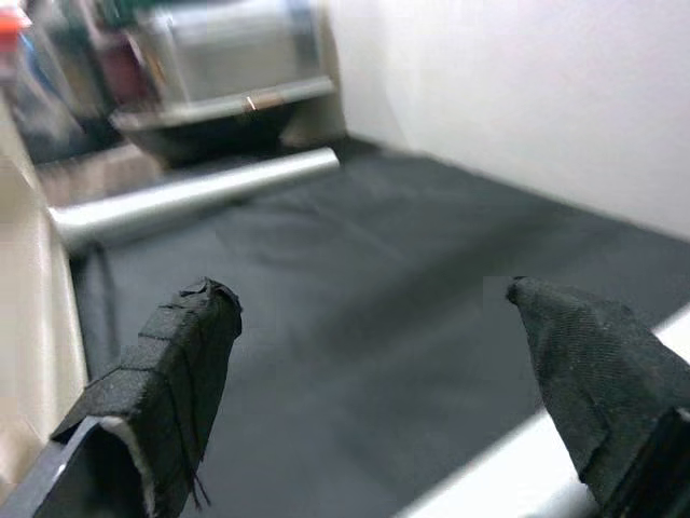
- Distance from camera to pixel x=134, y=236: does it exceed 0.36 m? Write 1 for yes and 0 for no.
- 1
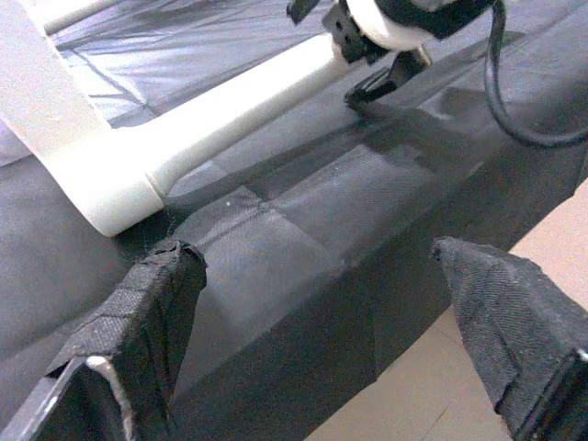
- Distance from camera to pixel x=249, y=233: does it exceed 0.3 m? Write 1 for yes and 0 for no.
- 0
